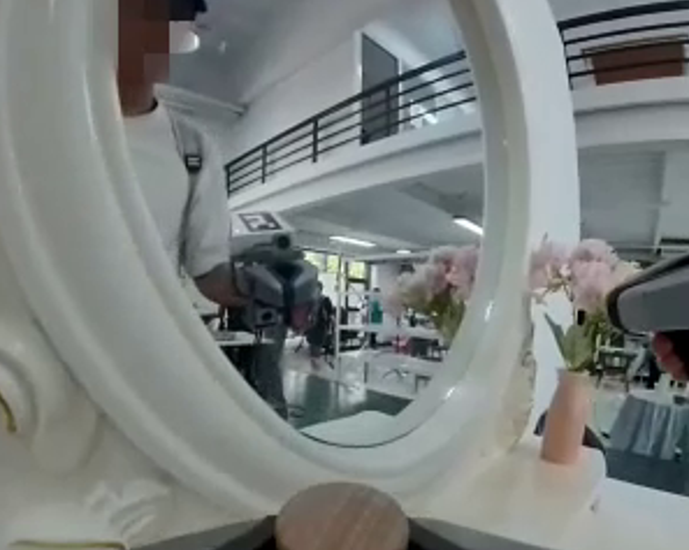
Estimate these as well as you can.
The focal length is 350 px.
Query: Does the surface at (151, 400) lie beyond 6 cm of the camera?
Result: Yes
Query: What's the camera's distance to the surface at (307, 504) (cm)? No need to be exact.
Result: Somewhere near 8 cm.
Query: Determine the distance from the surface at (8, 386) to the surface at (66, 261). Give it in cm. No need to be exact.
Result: Just about 4 cm.
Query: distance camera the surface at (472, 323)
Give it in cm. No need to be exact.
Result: Roughly 41 cm.
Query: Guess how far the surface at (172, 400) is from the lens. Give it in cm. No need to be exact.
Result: 11 cm, roughly.
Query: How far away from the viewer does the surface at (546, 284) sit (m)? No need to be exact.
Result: Its depth is about 0.39 m.
